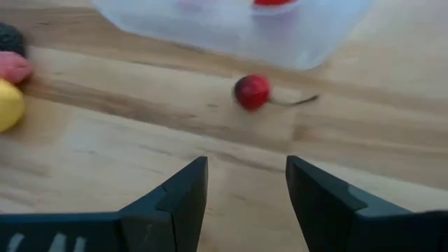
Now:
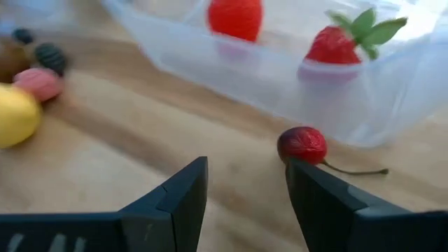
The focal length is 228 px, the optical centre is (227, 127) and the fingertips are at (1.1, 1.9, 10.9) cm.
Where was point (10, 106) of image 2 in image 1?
out of view
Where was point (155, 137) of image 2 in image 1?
[138, 96]
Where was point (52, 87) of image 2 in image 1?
[21, 69]
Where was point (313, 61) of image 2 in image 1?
[261, 4]
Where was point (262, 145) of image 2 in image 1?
[227, 82]
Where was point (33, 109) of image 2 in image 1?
[16, 94]
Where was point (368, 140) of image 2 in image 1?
[310, 62]
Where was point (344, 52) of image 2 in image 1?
out of view
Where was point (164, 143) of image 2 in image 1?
[148, 100]
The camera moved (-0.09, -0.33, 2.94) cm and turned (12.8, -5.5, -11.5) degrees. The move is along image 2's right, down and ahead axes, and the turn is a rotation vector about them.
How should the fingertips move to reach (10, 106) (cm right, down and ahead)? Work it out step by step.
Same point in image 1: out of view, so can't triangulate
Depth by eye ≈ 15.7 cm
Right of the camera ≈ -15.1 cm
Down from the camera ≈ -1.5 cm
From the fingertips = (right, down, depth) - fingertips = (-15.1, -1.5, 15.7) - (1.1, 1.9, 10.9) = (-16.2, -3.4, 4.8) cm
If I closed now, would that point be between the fingertips? no
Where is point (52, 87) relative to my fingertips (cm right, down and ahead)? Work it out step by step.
Same point in image 1: (21, 69)
Lens distortion: small
Without the rotation = (21, 69) rotated by (-12.8, 5.5, 11.5) degrees = (74, 90)
Shift in x = 74 - 52 = 22 px
Pixels from centre = 74 - 227 = -153 px
Depth = (focal length × move right - pixels from centre × move ahead) / shift = (228 × (-0.09) - (-153) × 2.94) / 22 = (-20.52 - (-449.82)) / 22 = 429.3 / 22 = 19.5 cm
Right of the camera ≈ -15.2 cm
Down from the camera ≈ -3.5 cm
From the fingertips = (right, down, depth) - fingertips = (-15.2, -3.5, 19.5) - (1.1, 1.9, 10.9) = (-16.3, -5.4, 8.6) cm
If I closed now, would that point be between the fingertips? no
